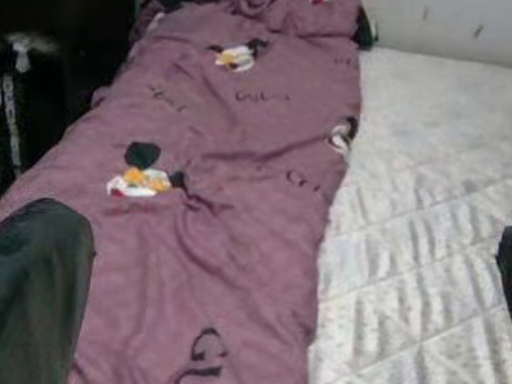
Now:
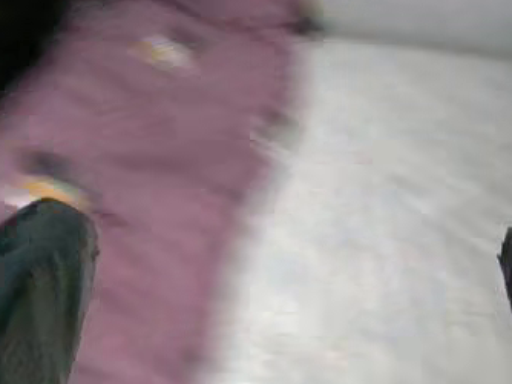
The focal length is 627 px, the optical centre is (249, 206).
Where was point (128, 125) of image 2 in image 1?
[209, 121]
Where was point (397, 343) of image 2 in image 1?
[471, 322]
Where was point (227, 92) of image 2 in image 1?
[297, 95]
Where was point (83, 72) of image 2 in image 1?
[163, 72]
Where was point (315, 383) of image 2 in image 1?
[401, 352]
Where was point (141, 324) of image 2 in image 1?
[248, 295]
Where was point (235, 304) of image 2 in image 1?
[323, 283]
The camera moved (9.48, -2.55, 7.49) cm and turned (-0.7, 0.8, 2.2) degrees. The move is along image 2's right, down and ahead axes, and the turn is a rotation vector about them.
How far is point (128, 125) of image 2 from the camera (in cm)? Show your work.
Same point in image 1: (209, 121)
Lens distortion: small
Without the rotation = (209, 121) rotated by (0.7, -0.8, -2.2) degrees = (197, 115)
Shift in x = 197 − 128 = 69 px
Pixels from centre = 197 − 249 = -52 px
Depth = (focal length × move right − pixels from centre × move ahead) / shift = (627 × 9.48 − (-52) × 7.49) / 69 = (5943.96 − (-389.48)) / 69 = 6333.44 / 69 = 91.8 cm
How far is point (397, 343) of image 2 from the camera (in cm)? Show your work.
Same point in image 1: (471, 322)
Lens distortion: small
Without the rotation = (471, 322) rotated by (0.7, -0.8, -2.2) degrees = (465, 305)
Shift in x = 465 − 397 = 68 px
Pixels from centre = 465 − 249 = 216 px
Depth = (focal length × move right − pixels from centre × move ahead) / shift = (627 × 9.48 − 216 × 7.49) / 68 = (5943.96 − 1617.84) / 68 = 4326.12 / 68 = 63.6 cm
